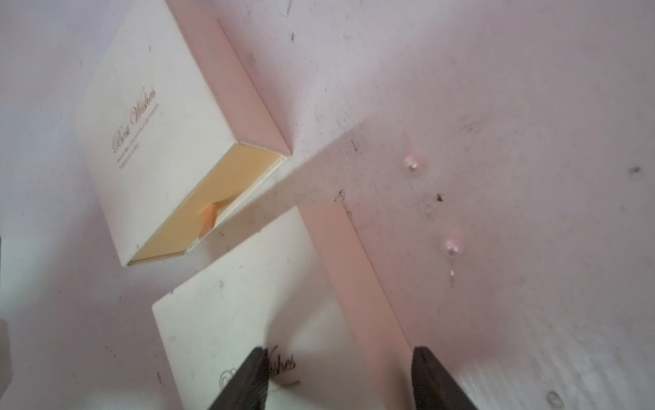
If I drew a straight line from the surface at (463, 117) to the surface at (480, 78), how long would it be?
1.4 centimeters
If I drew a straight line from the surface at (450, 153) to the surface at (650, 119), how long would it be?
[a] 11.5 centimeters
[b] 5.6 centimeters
[b] 5.6 centimeters
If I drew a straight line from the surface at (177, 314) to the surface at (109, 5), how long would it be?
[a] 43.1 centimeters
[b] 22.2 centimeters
[b] 22.2 centimeters
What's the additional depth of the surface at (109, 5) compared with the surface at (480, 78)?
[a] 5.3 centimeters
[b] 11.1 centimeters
[b] 11.1 centimeters
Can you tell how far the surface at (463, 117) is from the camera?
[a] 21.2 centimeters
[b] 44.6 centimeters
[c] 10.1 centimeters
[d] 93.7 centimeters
[c] 10.1 centimeters
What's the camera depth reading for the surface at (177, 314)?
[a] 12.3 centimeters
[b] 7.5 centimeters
[a] 12.3 centimeters
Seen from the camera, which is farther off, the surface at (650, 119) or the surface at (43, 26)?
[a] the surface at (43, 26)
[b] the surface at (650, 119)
[a] the surface at (43, 26)
